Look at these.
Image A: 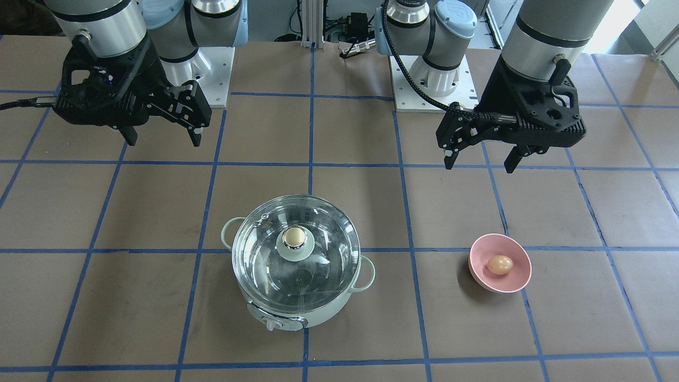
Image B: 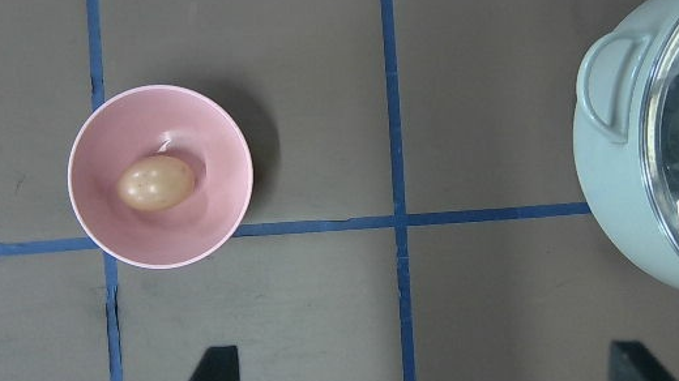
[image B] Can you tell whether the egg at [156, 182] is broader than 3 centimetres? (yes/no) Yes.
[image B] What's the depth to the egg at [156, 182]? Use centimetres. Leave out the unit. 46.7
